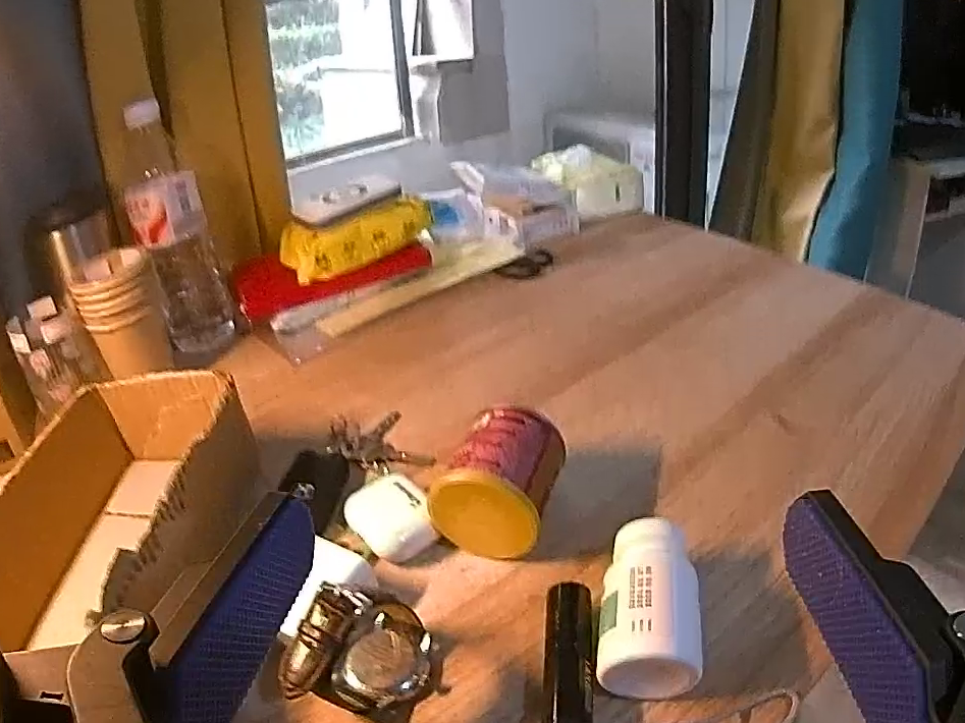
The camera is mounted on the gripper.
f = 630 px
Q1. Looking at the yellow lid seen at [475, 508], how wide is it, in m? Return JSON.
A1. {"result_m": 0.056}

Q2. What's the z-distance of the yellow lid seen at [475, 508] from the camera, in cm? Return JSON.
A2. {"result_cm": 28.9}

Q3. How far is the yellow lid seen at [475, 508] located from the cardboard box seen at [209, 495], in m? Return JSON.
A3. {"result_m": 0.144}

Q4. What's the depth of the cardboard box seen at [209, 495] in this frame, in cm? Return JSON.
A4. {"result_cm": 28.8}

